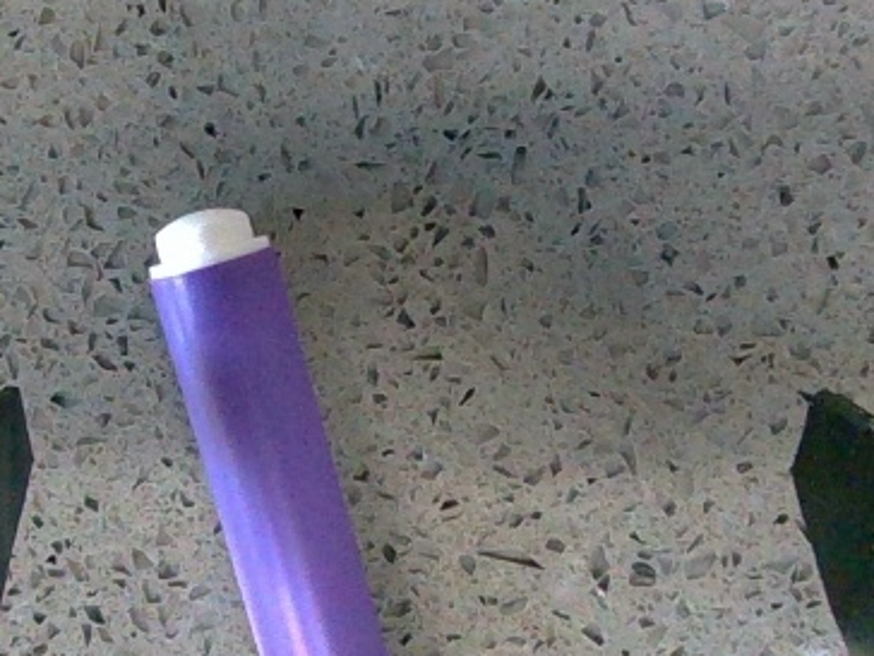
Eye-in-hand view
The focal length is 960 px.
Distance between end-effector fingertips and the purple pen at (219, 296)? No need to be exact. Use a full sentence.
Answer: Measured from the fingertips, the purple pen is 3 centimeters away.
